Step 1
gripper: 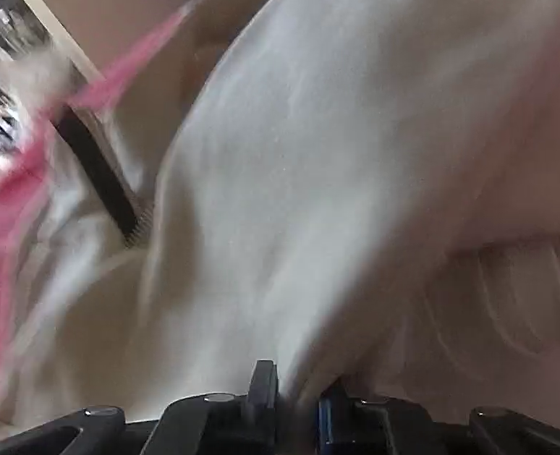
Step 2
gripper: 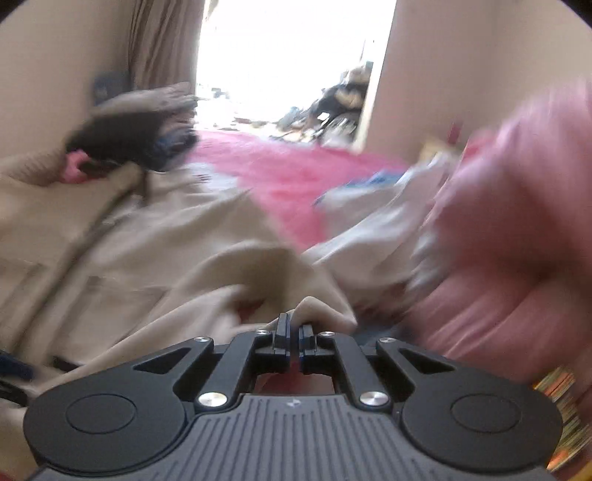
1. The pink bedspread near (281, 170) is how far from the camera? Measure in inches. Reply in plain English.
The distance between the camera and the pink bedspread near (281, 170) comes out to 25.4 in.
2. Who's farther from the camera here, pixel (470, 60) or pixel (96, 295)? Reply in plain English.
Of pixel (470, 60) and pixel (96, 295), the one with the larger depth is pixel (470, 60).
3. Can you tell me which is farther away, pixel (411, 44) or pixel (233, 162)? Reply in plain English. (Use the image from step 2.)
Of pixel (411, 44) and pixel (233, 162), the one sitting further away is pixel (411, 44).
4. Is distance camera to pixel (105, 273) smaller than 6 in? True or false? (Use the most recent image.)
false
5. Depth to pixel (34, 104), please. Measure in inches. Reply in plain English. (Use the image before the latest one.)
Pixel (34, 104) is at a depth of 58.1 in.
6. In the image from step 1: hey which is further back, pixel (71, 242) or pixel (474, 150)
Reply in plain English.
As for pixel (71, 242) and pixel (474, 150), the farther away is pixel (71, 242).
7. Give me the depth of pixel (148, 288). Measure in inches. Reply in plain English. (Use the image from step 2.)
The distance between the camera and pixel (148, 288) comes out to 10.3 in.
